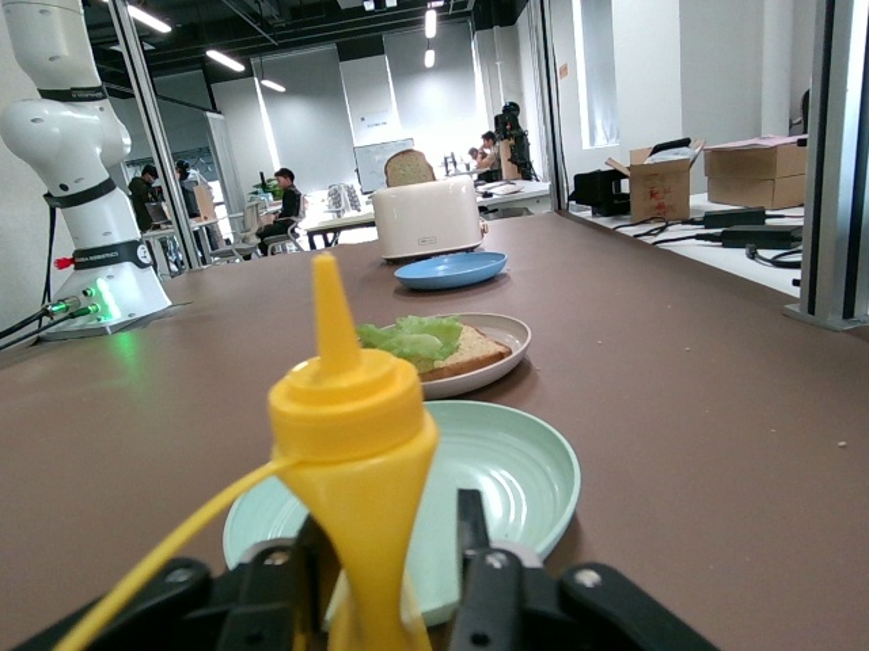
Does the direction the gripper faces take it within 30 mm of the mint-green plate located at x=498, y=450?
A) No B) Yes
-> A)
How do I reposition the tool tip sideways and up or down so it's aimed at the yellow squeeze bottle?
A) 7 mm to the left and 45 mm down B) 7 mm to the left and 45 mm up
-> B)
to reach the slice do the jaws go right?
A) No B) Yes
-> B)
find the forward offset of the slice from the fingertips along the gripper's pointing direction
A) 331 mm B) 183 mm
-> A)
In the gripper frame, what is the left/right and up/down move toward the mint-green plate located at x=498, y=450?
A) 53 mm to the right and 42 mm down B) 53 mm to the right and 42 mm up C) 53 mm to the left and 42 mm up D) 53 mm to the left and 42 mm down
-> A)
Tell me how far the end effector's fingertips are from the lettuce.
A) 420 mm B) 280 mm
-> B)
